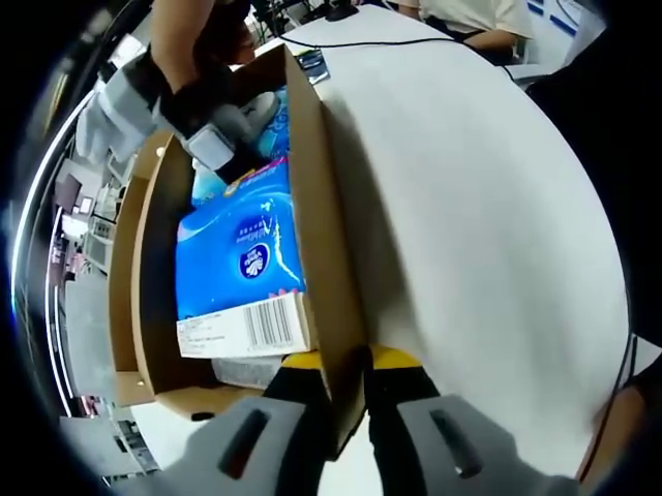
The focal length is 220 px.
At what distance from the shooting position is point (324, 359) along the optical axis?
7.6cm

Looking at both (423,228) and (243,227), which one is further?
(423,228)

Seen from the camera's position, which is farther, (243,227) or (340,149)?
(340,149)

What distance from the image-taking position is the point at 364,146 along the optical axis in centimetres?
17.8

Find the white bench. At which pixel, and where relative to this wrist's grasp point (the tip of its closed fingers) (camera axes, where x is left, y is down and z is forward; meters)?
(486,207), offset (-0.106, -0.083, 0.011)

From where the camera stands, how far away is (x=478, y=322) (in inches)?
4.79

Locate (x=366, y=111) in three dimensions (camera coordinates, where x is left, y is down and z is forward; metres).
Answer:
(-0.021, -0.141, 0.187)

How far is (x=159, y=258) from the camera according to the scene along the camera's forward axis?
13.7cm

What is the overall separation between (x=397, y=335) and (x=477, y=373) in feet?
0.22

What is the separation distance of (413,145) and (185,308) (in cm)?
22.4

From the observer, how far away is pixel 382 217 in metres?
0.16

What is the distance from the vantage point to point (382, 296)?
5.79 inches

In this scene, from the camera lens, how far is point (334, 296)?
0.10 m

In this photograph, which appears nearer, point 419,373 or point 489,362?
point 419,373

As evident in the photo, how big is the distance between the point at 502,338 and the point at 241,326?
0.534 feet

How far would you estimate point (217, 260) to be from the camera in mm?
122

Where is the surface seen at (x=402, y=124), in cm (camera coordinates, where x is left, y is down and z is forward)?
(-5.2, -11.5, 17.1)

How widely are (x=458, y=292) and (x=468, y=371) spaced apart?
57 millimetres
